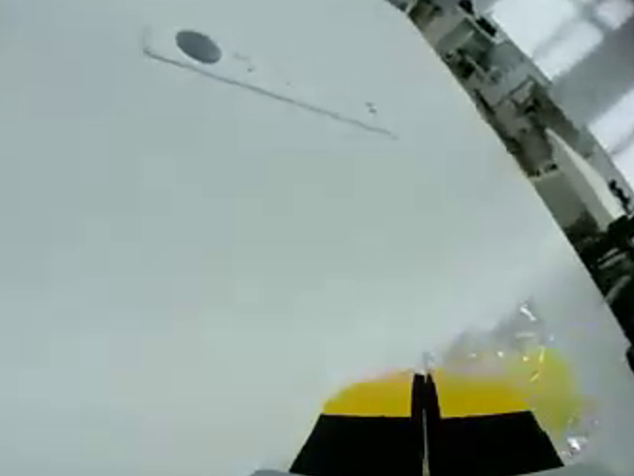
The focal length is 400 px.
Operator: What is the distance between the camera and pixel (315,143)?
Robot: 0.324 m
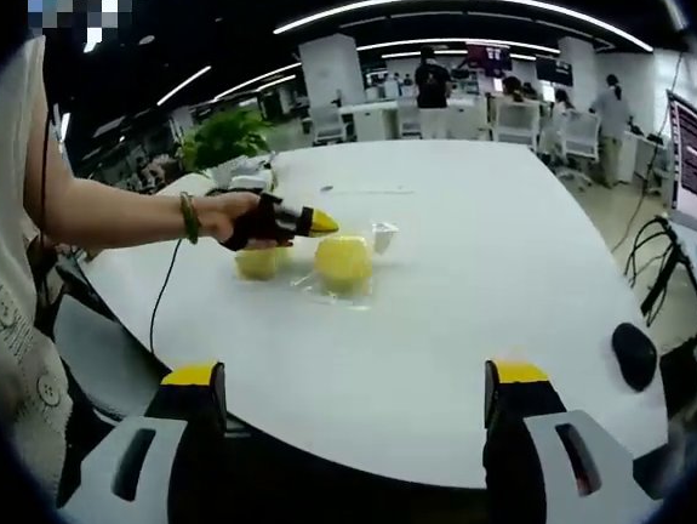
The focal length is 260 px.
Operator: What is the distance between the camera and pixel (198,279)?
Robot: 0.482 m
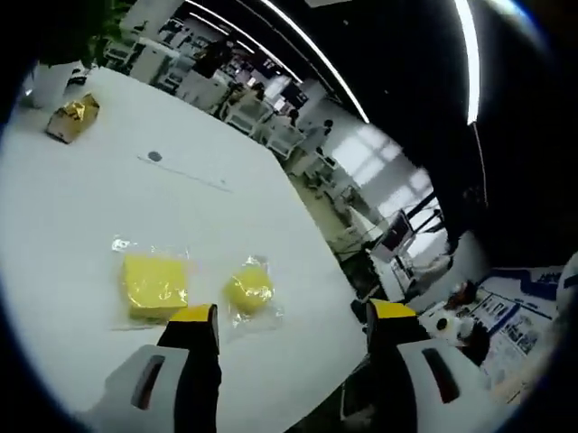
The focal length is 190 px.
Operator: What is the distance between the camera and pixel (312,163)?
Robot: 4.633 m
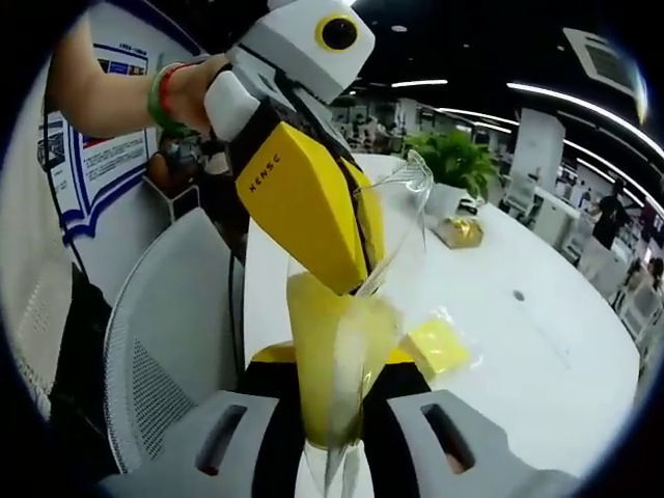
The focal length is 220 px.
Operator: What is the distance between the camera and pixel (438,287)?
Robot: 0.428 m
